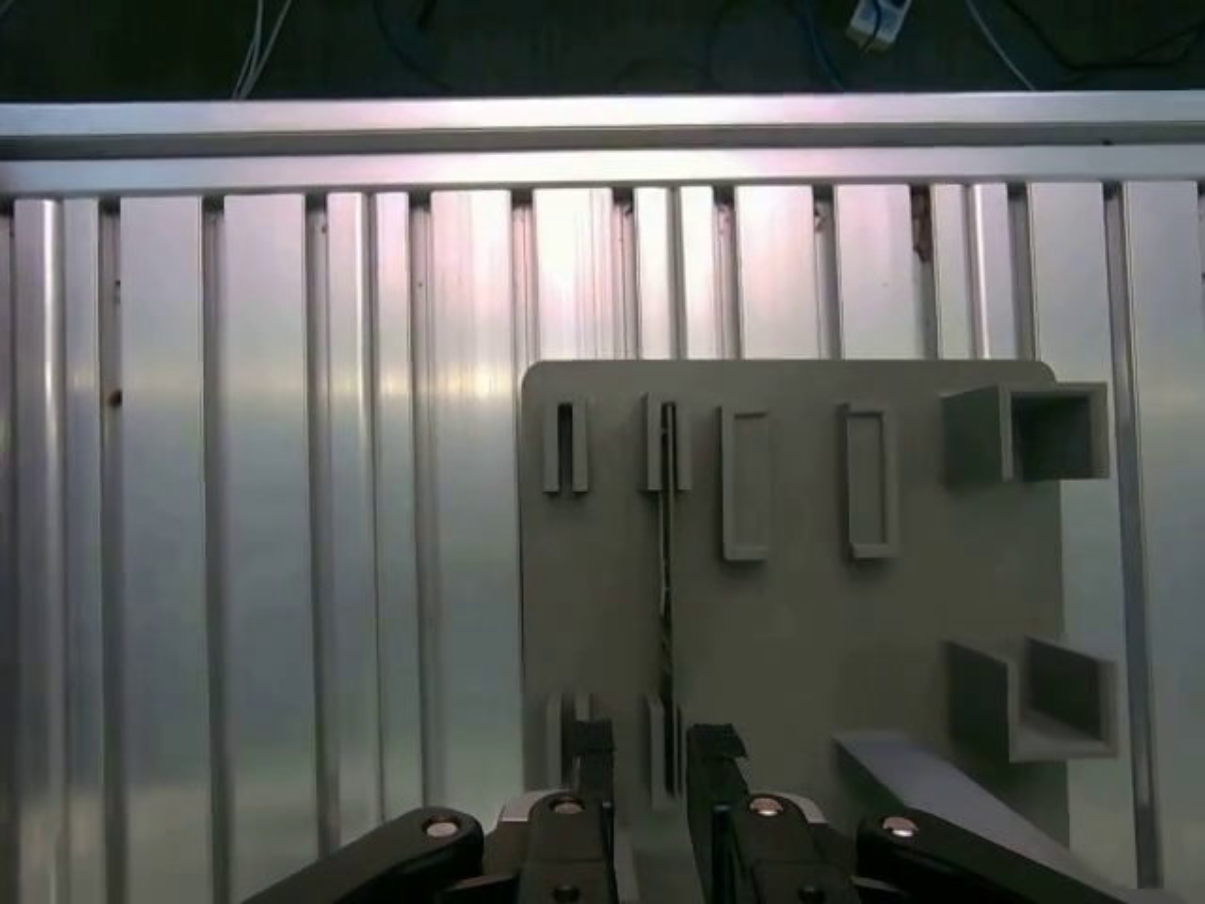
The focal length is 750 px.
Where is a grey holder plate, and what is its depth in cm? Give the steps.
Location: (791, 643)
Opposite edges: (524, 622), (1060, 622)
Apparent size = 1060 - 524 = 536 px
Actual size ≈ 20.5 cm
Depth = focal length × actual size / apparent size = 750 × 20.5 / 536 = 28.7 cm
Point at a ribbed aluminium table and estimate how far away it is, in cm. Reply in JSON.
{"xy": [285, 473], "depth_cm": 28.4}
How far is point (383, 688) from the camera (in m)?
0.282
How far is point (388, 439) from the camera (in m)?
0.286
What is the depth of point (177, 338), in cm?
28.5
